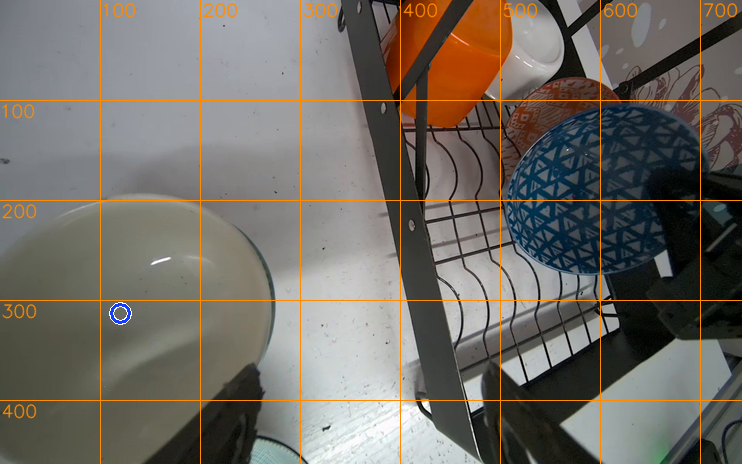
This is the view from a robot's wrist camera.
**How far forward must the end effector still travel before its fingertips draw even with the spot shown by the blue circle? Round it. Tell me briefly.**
Roughly 6cm ahead of the tips.

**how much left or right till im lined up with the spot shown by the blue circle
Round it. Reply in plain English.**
Roughly 15cm left for the spot shown by the blue circle.

